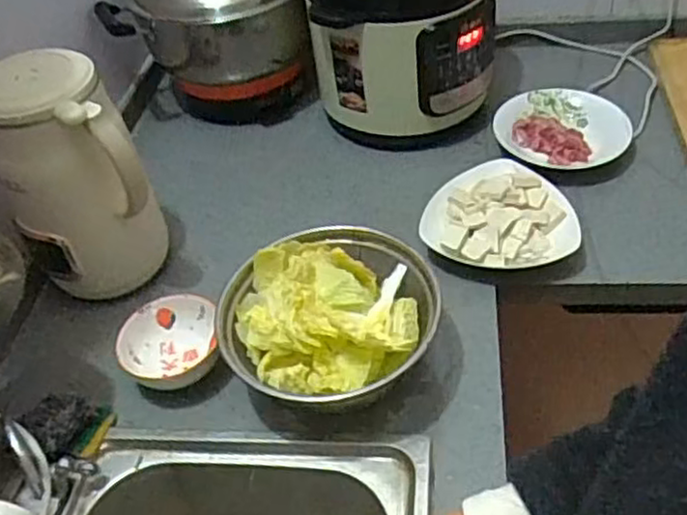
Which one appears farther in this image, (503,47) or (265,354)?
(503,47)

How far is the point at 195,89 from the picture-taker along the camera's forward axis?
1.098 m

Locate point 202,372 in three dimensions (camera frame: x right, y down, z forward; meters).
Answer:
(-0.149, 0.121, 0.770)

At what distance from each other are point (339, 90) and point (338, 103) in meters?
0.024

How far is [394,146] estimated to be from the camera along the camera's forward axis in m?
1.029

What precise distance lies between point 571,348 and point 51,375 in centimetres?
63.1

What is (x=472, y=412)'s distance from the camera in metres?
0.749

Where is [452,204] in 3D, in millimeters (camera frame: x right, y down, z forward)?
(137, -67, 871)

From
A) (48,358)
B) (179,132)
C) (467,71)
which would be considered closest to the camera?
(48,358)

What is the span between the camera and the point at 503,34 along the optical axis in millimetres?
1160

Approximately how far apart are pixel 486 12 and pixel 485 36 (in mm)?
34

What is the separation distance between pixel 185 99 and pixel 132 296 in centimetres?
38.5

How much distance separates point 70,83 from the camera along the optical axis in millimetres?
728

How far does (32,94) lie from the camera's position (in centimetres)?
72.3

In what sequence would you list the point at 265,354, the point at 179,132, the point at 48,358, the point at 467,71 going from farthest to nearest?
the point at 179,132
the point at 467,71
the point at 48,358
the point at 265,354

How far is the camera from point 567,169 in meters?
0.956

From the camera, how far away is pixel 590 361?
90.3cm

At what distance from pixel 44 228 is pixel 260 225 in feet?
0.920

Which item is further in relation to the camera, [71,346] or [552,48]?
[552,48]

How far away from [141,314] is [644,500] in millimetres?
629

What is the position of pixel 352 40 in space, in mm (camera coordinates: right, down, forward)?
(12, -290, 923)

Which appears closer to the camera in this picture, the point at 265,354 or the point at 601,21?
the point at 265,354

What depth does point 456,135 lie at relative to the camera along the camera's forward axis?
103.7 cm
